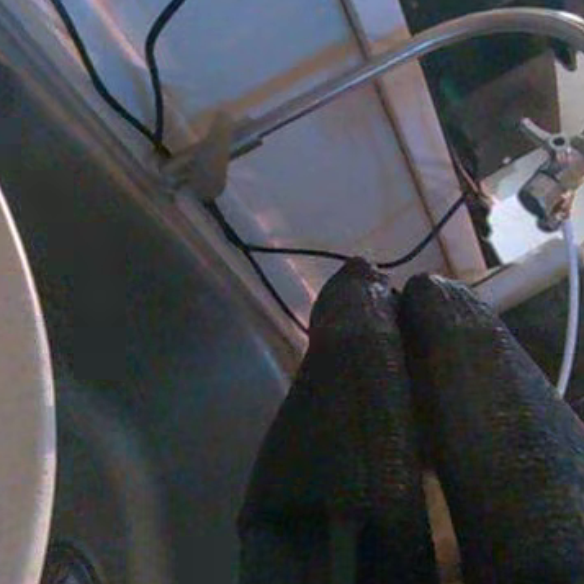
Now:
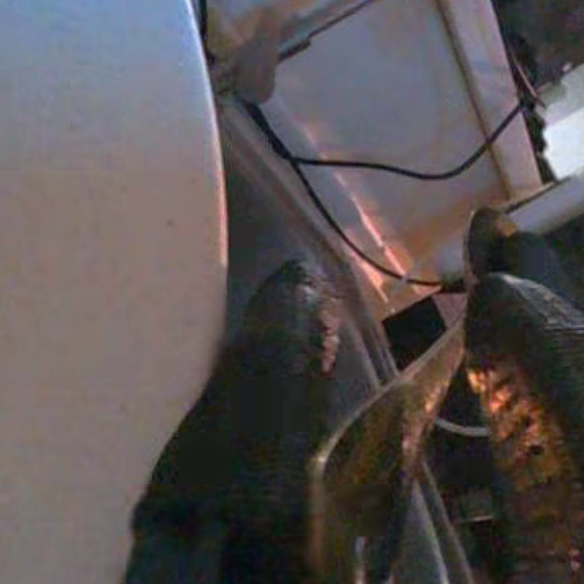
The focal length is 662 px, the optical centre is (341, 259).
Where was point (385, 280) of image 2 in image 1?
hidden
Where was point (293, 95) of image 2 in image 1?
[246, 187]
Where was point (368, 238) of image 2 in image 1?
hidden
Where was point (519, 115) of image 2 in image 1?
[462, 206]
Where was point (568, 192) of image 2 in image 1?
[512, 277]
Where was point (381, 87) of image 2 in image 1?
[332, 178]
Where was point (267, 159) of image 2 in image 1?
[220, 250]
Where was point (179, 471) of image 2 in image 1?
on the gripper
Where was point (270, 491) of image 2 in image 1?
on the gripper
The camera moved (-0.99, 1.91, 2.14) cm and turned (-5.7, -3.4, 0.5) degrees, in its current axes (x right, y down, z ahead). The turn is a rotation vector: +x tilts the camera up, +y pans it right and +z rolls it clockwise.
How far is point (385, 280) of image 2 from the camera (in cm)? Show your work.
Same point in image 1: hidden, so can't triangulate
Estimated depth ≈ 73.9 cm
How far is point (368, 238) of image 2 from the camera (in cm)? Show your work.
Same point in image 1: hidden, so can't triangulate
Estimated depth ≈ 74.7 cm
